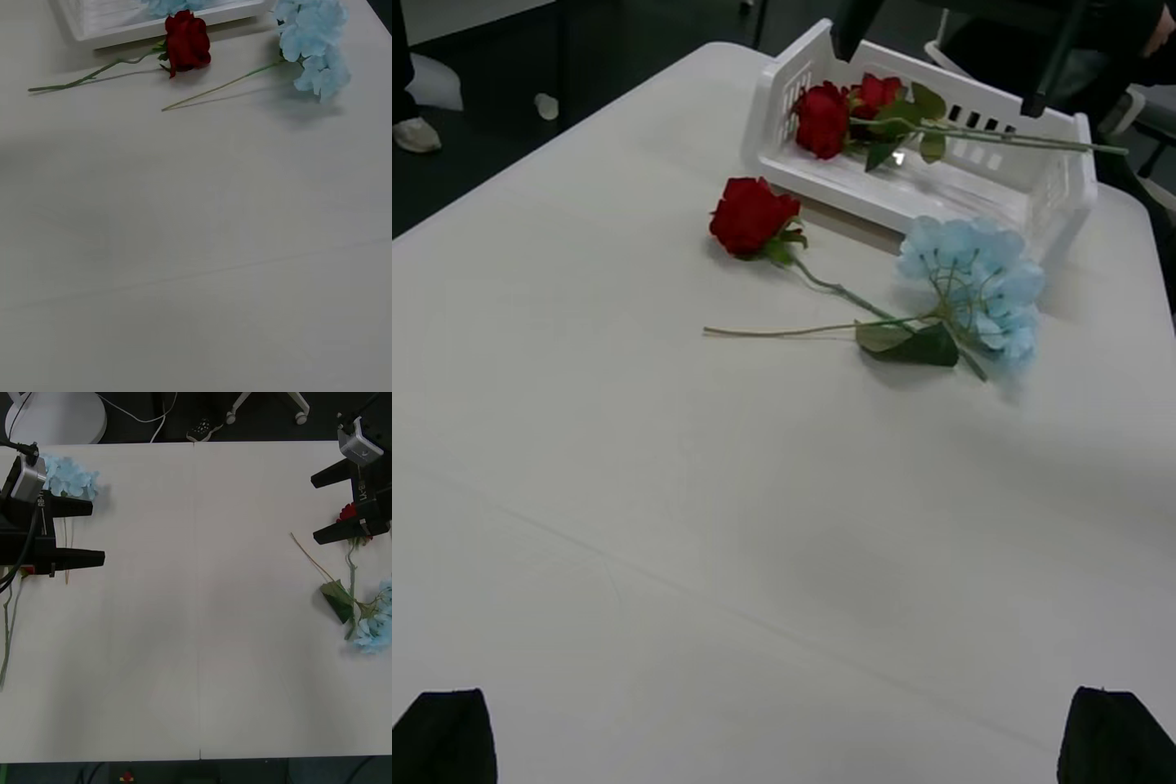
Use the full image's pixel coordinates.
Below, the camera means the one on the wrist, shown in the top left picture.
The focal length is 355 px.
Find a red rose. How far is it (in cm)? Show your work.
Pixel: (188, 39)
Edge pixels: (166, 45), (208, 38)
Span in the image = √((208 − 166)² + (45 − 38)²) = 43 px
Real span ≈ 6.8 cm
Distance from the camera = focal length × real span ÷ span in the image = 355 × 6.8 ÷ 43 = 56.1 cm
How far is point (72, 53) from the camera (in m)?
0.645
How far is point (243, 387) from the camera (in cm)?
35.2
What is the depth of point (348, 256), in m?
0.401
